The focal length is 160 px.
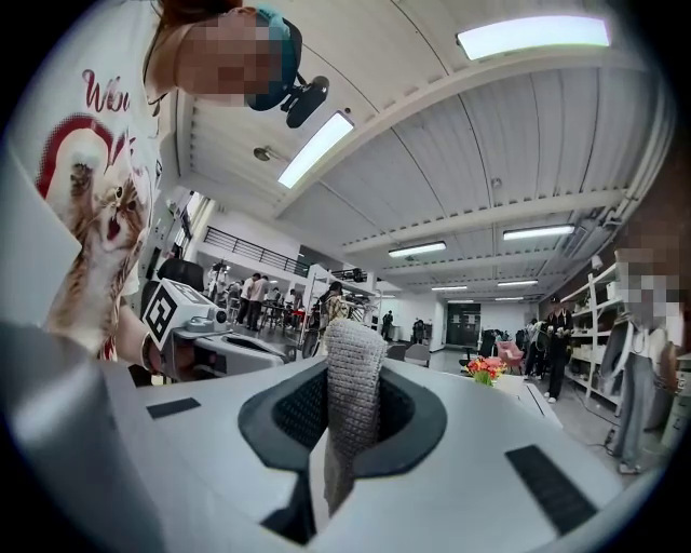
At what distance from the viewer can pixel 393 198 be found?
2415 millimetres

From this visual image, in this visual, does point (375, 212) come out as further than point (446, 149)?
Yes

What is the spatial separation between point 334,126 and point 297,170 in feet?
2.32

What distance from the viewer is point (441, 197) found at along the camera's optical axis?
2.14 meters

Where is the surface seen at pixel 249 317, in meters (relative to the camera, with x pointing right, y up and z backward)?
(-2.610, -1.130, -3.884)

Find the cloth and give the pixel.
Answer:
(351, 410)

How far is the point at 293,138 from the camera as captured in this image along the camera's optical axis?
158.9cm

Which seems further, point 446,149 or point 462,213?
point 462,213

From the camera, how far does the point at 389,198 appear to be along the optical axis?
7.971 ft

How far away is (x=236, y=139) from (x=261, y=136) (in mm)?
420

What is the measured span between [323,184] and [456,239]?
2.91 meters

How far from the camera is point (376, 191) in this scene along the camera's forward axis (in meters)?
2.35

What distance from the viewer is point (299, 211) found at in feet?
10.32

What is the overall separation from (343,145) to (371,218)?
1.69 metres

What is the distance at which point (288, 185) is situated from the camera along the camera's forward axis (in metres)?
1.91

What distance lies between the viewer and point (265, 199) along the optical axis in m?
2.86

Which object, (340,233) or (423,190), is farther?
(340,233)

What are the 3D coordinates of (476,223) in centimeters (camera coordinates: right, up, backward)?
(209.0, 83.9, -218.0)
